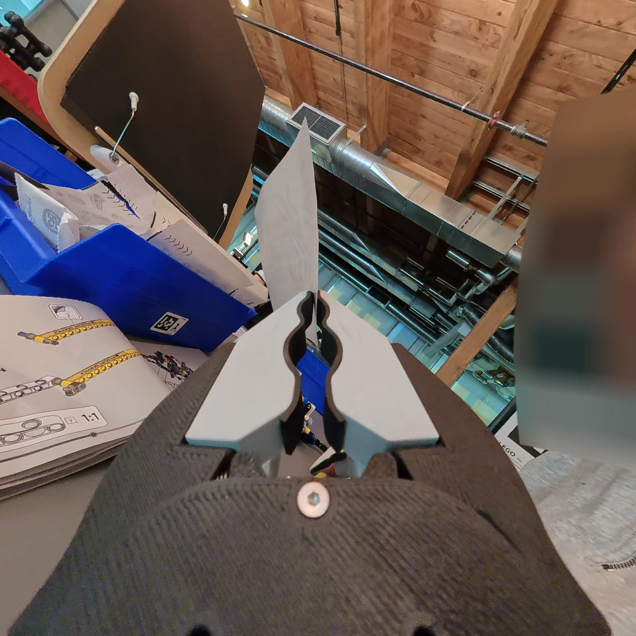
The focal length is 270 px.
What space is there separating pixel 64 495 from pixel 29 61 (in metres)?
2.208

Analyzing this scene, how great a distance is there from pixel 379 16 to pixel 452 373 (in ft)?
11.035

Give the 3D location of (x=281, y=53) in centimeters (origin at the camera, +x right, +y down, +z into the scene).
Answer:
(-43.2, -311.9, 315.1)

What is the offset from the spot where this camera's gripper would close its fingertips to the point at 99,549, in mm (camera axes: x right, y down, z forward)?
(-38, 55, -106)

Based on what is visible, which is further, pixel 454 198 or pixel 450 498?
pixel 454 198

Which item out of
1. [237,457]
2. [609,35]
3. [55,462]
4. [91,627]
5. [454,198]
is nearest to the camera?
[91,627]

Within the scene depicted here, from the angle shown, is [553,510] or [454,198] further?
[454,198]

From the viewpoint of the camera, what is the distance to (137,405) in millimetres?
177

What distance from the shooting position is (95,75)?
0.314m

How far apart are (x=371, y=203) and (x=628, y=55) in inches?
116.65

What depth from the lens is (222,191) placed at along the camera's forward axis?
0.534m

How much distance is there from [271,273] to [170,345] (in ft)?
0.871

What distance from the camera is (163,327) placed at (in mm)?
331

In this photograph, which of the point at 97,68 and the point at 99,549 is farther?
the point at 97,68

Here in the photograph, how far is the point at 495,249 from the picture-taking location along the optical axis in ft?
8.426

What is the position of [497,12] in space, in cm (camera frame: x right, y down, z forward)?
(127.9, -218.6, 190.7)

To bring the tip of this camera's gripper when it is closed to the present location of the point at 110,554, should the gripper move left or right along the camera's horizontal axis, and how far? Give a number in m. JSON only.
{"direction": "left", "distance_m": 0.034}

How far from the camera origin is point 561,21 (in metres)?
1.745

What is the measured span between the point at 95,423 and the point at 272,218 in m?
0.153

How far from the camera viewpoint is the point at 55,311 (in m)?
0.190

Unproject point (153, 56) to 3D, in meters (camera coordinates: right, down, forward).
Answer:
(-0.228, -0.361, 0.369)

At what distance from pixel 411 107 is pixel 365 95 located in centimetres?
55.9

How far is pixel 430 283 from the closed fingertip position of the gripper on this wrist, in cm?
522.6

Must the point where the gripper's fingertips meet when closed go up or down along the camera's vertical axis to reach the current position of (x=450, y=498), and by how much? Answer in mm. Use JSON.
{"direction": "down", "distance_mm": 49}

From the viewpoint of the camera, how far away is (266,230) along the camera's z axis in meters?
0.147

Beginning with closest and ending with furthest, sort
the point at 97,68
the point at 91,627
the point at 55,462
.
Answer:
1. the point at 91,627
2. the point at 55,462
3. the point at 97,68

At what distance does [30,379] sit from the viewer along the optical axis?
0.491 feet
